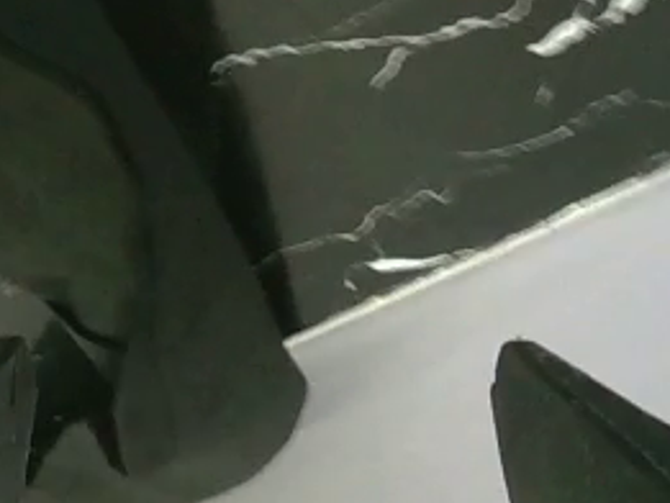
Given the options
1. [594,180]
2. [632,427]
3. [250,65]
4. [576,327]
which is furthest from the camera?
[576,327]

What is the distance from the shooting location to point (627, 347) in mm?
277

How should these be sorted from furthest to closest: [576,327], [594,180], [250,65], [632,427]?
1. [576,327]
2. [594,180]
3. [250,65]
4. [632,427]

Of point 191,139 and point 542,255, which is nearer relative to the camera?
point 191,139

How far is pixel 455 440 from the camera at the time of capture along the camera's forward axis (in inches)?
11.46

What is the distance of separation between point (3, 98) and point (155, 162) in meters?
0.035

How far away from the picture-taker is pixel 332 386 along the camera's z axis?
312 mm

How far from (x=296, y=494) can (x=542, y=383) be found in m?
0.199

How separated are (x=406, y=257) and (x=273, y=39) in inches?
2.88

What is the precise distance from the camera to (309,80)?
20.0 centimetres

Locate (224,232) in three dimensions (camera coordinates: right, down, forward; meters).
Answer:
(-0.024, -0.004, 0.221)

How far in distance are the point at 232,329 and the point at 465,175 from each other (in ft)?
0.221

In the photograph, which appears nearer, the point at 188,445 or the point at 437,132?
the point at 437,132

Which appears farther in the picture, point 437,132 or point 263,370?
point 263,370

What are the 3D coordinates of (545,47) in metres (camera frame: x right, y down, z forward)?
(0.042, -0.041, 0.201)

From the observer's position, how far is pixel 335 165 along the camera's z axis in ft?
0.716

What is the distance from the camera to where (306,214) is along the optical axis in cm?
22.9

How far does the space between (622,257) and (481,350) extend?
0.048m

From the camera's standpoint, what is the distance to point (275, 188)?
8.72 inches

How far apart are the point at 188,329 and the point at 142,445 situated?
1.42 inches

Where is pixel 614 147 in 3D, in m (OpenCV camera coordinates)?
(0.061, -0.023, 0.224)

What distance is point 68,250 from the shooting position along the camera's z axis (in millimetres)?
207

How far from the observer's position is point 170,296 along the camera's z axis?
0.228 meters
